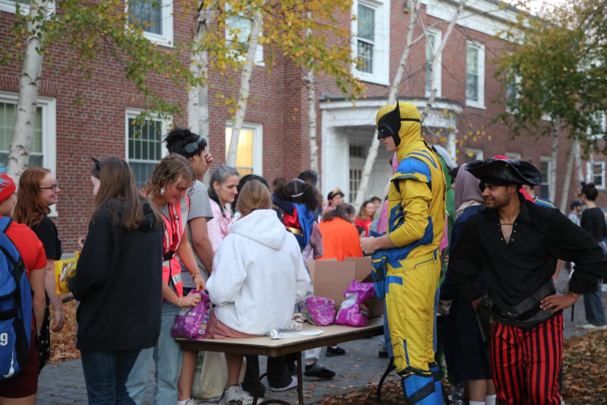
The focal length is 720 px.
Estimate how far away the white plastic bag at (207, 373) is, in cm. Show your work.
Endpoints: (213, 351), (208, 401)
Actual span ≈ 38.4 cm
Span in the image = √((213 - 208)² + (401 - 351)²) = 50 px
Depth = focal length × actual span / span in the image = 720 × 38.4 / 50 = 553.0 cm
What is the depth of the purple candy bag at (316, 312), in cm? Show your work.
Endpoints: (300, 310), (336, 310)
Actual span ≈ 29.5 cm
Span in the image = 336 - 300 = 36 px
Depth = focal length × actual span / span in the image = 720 × 29.5 / 36 = 590.0 cm
